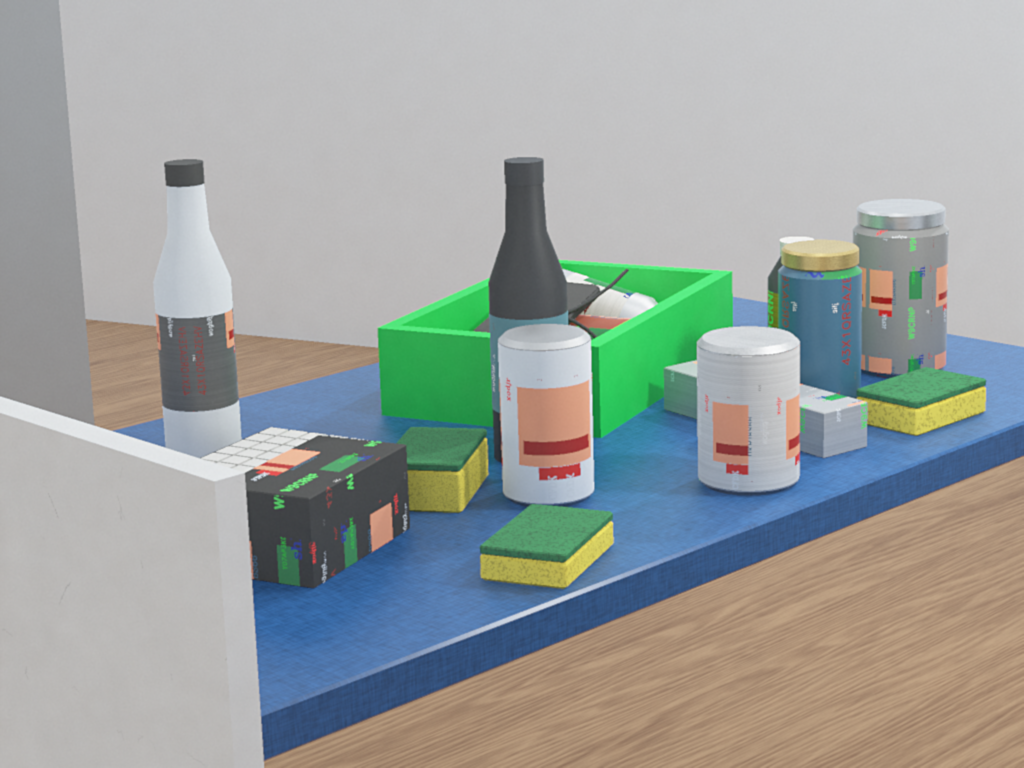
**how wide the jar at column 823, row 312 is? Don't use digits.**
Seven centimetres.

**Whats the length of the jar at column 823, row 312
Don't use digits.**
Twelve centimetres.

**What distance separates the sponge at column 444, row 467 from the camera? Don't use digits.**
One hundred fifty-three centimetres.

